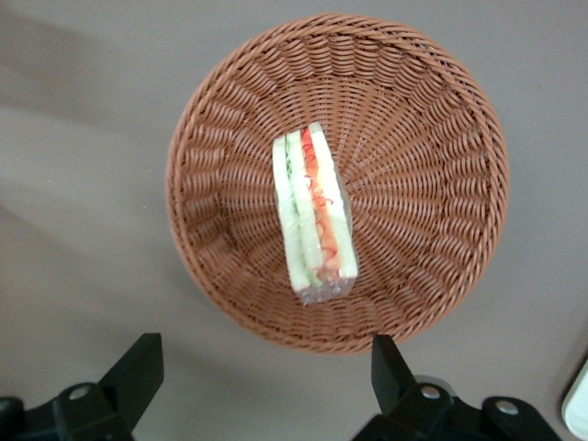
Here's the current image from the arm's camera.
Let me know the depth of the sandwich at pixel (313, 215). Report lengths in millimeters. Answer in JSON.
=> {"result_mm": 265}
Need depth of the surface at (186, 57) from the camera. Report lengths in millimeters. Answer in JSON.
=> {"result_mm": 342}
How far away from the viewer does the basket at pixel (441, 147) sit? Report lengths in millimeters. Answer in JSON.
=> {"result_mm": 330}
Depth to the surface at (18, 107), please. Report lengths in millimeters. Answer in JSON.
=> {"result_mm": 360}
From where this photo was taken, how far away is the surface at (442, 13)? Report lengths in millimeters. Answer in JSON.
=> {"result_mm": 322}
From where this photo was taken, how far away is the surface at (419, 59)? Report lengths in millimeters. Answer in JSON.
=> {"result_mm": 283}
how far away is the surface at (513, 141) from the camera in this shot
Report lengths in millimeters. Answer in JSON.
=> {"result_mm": 340}
